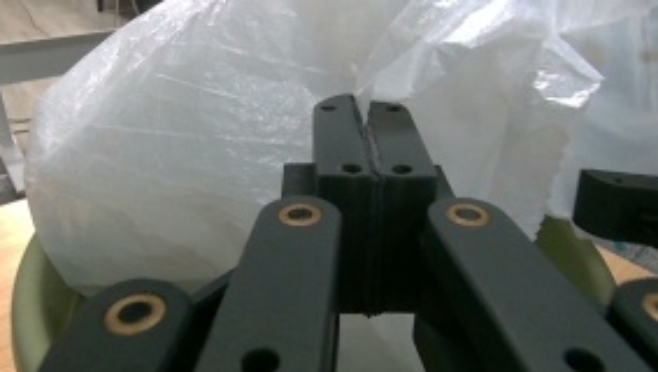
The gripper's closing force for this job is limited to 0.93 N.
**Question:** what's the real distance the spot at (217, 108) to the spot at pixel (431, 177)
Measure in mm.
**Answer:** 71

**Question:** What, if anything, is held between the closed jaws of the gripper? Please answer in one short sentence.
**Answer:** Nothing is visibly held between the closed jaws.

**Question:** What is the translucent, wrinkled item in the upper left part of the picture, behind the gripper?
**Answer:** A sheet or bag of clear plastic

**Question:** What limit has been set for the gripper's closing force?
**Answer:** 0.93 N

**Question:** What is the depth value of the spot at (217, 108) (mm)?
**Answer:** 134

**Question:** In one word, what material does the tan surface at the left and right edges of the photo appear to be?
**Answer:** Wood

**Question:** how far away is the spot at pixel (229, 254) from the camera in this shot
Measure in mm.
**Answer:** 137

